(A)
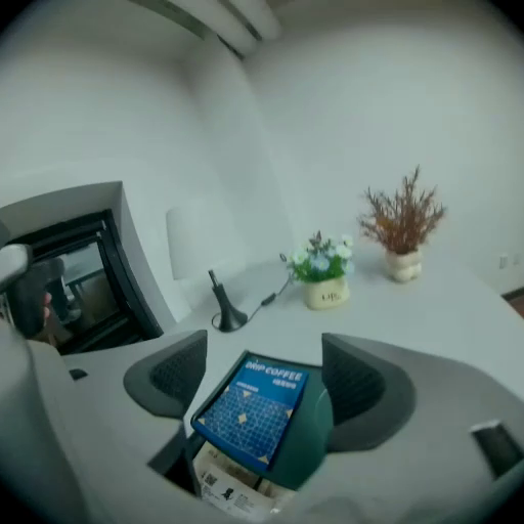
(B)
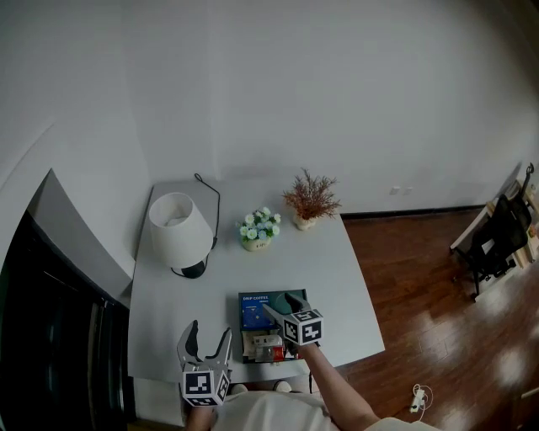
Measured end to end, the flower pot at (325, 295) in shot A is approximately 11 centimeters.
